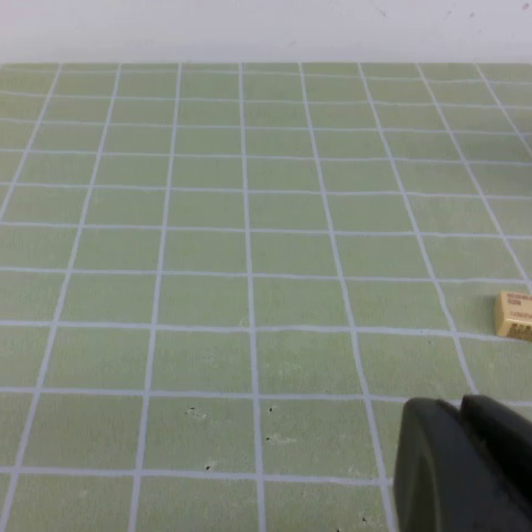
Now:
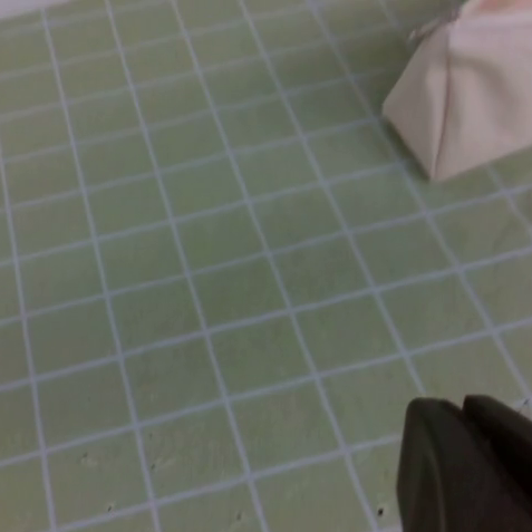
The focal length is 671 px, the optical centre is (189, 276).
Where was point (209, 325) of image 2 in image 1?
[357, 324]
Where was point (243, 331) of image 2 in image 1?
[396, 340]
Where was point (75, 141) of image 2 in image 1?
[246, 155]
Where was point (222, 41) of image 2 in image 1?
[408, 114]
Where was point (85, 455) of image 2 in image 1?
[193, 408]
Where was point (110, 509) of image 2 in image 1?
[210, 467]
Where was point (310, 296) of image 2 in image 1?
[479, 327]
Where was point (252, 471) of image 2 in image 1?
[387, 475]
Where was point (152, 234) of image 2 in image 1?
[308, 238]
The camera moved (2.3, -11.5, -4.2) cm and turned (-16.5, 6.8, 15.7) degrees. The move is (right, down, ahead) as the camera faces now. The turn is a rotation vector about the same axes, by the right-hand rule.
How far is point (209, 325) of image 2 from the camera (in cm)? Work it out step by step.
In image 1: (357, 324)
Lens distortion: small
Corrected for the turn = (357, 324) rotated by (16.5, -6.8, -15.7) degrees = (259, 94)
Shift in y = 94 - 325 = -231 px
Pixels from centre = 94 - 276 = -182 px
Depth = (focal length * move down - pixels from centre * move ahead) / shift = (671 * (-11.5) - (-182) * (-4.2)) / (-231) = (-7716.5 - 764.4) / (-231) = -8480.9 / (-231) = 36.7 cm
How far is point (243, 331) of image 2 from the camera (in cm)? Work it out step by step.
In image 1: (396, 340)
Lens distortion: small
Corrected for the turn = (396, 340) rotated by (16.5, -6.8, -15.7) degrees = (299, 100)
Shift in y = 100 - 331 = -231 px
Pixels from centre = 100 - 276 = -176 px
Depth = (focal length * move down - pixels from centre * move ahead) / shift = (671 * (-11.5) - (-176) * (-4.2)) / (-231) = (-7716.5 - 739.2) / (-231) = -8455.7 / (-231) = 36.6 cm
